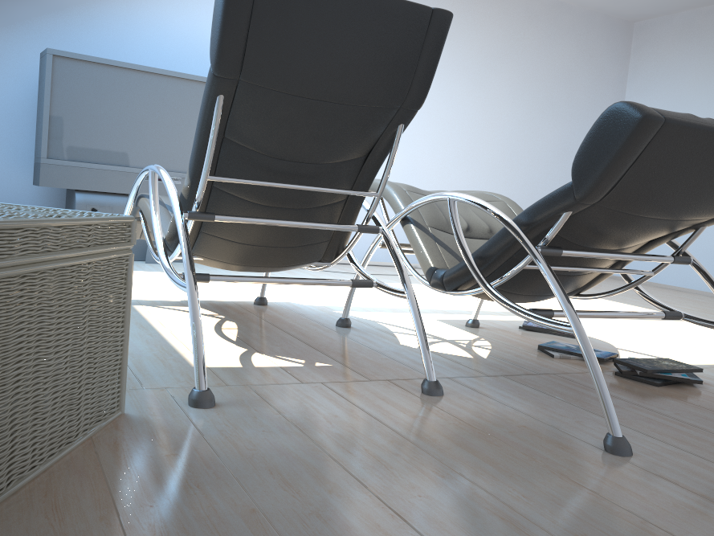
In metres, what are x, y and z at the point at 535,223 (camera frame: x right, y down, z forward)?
(0.58, -0.14, 2.29)

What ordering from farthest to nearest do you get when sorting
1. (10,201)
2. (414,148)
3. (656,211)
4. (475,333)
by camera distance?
(414,148)
(10,201)
(475,333)
(656,211)

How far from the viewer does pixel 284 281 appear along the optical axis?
252cm

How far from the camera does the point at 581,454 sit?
73.1 inches

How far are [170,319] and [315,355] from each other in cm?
82

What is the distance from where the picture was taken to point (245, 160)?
93.8 inches

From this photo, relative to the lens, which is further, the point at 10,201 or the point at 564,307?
the point at 10,201

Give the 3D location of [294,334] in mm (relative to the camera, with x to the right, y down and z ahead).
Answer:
(-272, 290, 3112)

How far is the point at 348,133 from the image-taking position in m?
2.40

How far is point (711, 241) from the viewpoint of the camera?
7.05m

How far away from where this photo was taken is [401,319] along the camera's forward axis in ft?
12.5

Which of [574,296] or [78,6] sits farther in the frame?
[78,6]

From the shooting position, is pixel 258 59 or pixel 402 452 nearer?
pixel 402 452

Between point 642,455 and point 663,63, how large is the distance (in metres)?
6.89

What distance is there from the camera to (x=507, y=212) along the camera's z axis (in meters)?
3.31

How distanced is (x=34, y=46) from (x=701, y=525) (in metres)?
5.49

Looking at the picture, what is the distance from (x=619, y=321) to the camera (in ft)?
14.8

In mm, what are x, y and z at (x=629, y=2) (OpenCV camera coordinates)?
(2836, -2769, 7333)

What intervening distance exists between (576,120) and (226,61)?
21.3 ft

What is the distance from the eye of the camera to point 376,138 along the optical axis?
2.49m

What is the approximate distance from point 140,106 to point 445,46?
10.3 ft

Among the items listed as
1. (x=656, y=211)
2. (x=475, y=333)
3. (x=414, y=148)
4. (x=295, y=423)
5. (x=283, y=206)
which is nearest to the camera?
(x=295, y=423)

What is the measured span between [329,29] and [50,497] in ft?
4.85
